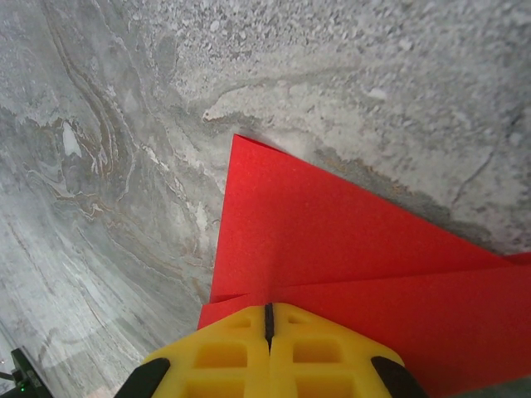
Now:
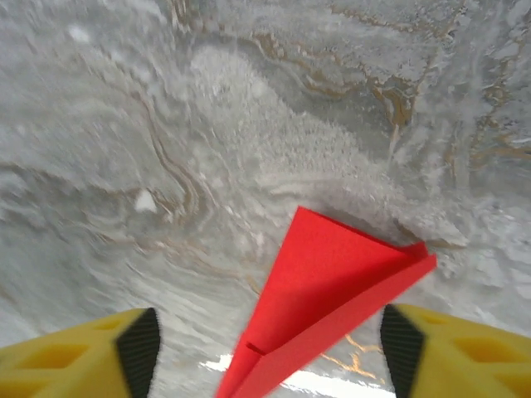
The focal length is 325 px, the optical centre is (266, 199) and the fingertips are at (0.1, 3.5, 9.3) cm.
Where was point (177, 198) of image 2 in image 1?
[94, 134]
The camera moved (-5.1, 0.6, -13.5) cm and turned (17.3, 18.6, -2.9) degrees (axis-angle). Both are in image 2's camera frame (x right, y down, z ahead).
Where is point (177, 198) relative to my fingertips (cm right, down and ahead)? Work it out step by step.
Same point in image 1: (94, 134)
Lens distortion: small
With the camera's turn undone = (94, 134) rotated by (-17.3, -18.6, 2.9) degrees = (-68, 216)
Disparity in x = -68 - 177 = -245 px
Pixels from centre = -68 - 266 = -334 px
Depth = (focal length * move right - pixels from centre * move ahead) / disparity = (325 * (-5.1) - (-334) * (-13.5)) / (-245) = (-1657.5 - 4509) / (-245) = -6166.5 / (-245) = 25.2 cm
Right of the camera = (x - centre x) * depth / focal length = (177 - 266) * 25.2 / 325 = -6.9 cm
Down from the camera = (y - centre y) * depth / focal length = (198 - 199) * 25.2 / 325 = -0.1 cm
Offset = (right, down, depth) - fingertips = (-6.9, -0.1, 25.2) - (0.1, 3.5, 9.3) = (-7.0, -3.6, 15.9) cm
Between the fingers? no
